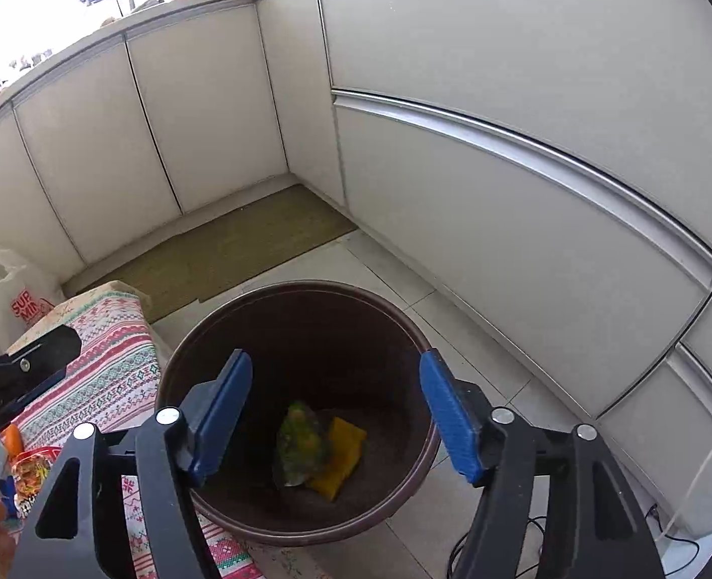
Query: Find which of the yellow-orange wrapper at column 342, row 457 and the brown floor mat at column 227, row 250 lies farther from the camera.
Result: the brown floor mat
Query: The brown floor mat at column 227, row 250 is how far from the yellow-orange wrapper at column 342, row 457? I need it in cm.
Result: 69.0 cm
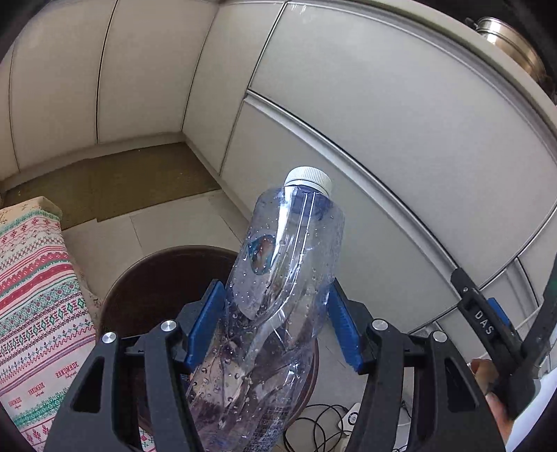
Query: Find which of the dark brown round bin at column 146, row 279 and the brown mat at column 114, row 181 lies farther from the camera.
Result: the brown mat
Query: The spot at pixel column 391, row 143 is how far from the brown mat at column 114, row 181? I need it in cm.
Result: 86.4 cm
